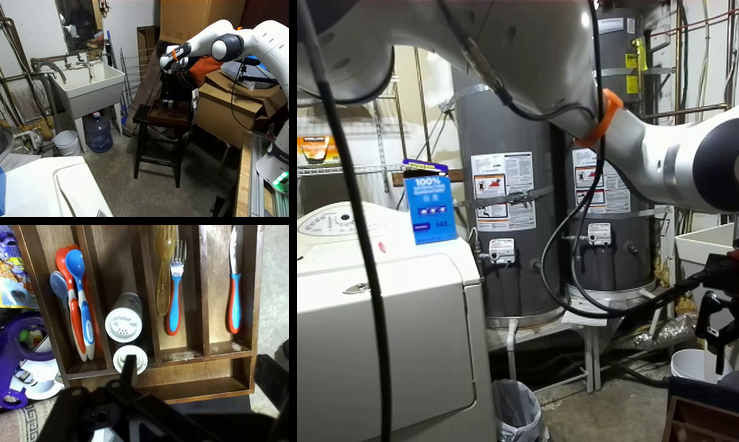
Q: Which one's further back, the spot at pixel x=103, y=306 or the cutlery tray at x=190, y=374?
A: the cutlery tray at x=190, y=374
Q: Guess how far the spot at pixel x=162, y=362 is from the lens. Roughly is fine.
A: approximately 32 cm
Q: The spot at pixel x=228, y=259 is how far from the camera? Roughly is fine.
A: approximately 30 cm
